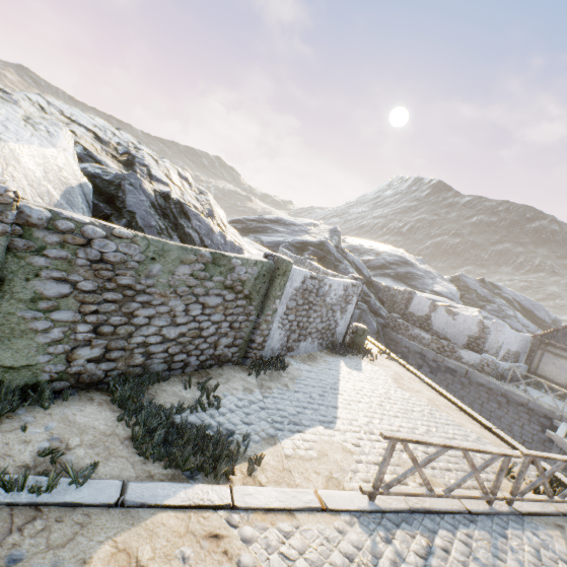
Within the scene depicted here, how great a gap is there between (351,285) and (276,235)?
17.1 meters

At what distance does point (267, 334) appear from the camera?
9.57 meters

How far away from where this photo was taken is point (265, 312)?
30.0ft

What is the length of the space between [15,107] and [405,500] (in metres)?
11.8

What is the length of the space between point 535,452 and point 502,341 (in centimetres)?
1554

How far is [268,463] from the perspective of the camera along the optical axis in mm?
5752

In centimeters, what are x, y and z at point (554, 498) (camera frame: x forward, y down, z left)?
(708, 470, -595)

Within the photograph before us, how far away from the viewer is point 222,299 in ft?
26.1

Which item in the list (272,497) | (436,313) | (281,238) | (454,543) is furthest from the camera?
(281,238)

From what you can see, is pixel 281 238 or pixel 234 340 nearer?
pixel 234 340

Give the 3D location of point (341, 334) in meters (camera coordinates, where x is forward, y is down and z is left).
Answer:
(14.02, 2.17, -2.53)

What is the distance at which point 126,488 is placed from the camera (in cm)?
437

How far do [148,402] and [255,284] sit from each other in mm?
3693

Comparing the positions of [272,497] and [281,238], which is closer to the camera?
[272,497]

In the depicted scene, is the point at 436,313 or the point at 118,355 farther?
the point at 436,313

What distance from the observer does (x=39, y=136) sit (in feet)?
23.6

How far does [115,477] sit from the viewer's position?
4.55m

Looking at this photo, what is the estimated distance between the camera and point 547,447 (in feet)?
52.4

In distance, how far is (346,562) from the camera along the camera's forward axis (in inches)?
173

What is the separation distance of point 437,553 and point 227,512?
326 centimetres

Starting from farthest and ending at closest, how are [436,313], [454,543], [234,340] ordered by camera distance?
1. [436,313]
2. [234,340]
3. [454,543]

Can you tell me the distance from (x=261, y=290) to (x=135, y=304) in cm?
343

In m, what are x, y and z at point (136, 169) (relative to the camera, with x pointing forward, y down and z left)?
(13.15, -4.59, 5.88)
